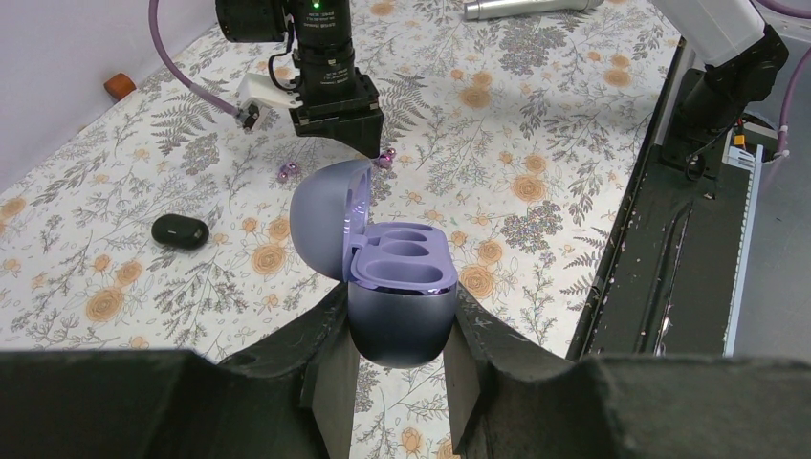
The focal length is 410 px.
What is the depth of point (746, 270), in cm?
45.3
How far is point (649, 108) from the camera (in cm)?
58.4
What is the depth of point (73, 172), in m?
0.544
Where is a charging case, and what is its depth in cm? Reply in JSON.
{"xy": [386, 257], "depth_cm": 10.5}
